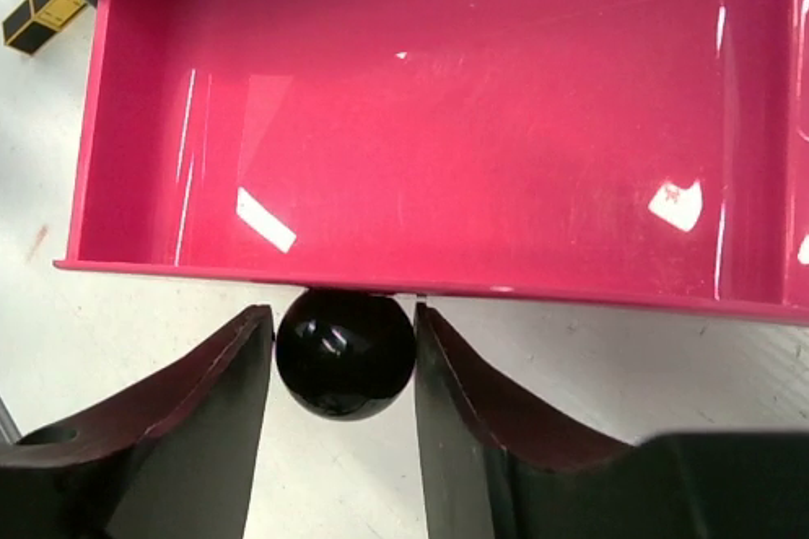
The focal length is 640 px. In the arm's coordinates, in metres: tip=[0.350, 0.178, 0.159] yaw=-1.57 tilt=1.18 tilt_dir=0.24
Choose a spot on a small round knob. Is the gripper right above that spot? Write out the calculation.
Small round knob: pixel (344, 342)
Where the gripper would land: (341, 321)
Offset right in the image ~ 0.009 m
Offset up in the image ~ -0.006 m
Image right, in the arm's axes = (cos(yaw), sin(yaw)) = (cos(-1.57), sin(-1.57)) = (0.001, -1.000)
Image up, in the arm's axes = (-sin(yaw), cos(yaw)) = (1.000, 0.001)
Move = offset right * image right + offset up * image up = 0.009 * (0.001, -1.000) + (-0.006) * (1.000, 0.001) = (-0.006, -0.009) m
Target = tip + move = (0.350, 0.178) + (-0.006, -0.009) = (0.344, 0.169) m
Distance to move = sqrt((-0.006)**2 + (-0.009)**2) = 0.011 m
Lined up (within 0.02 m)? 0.011 < 0.02, so yes
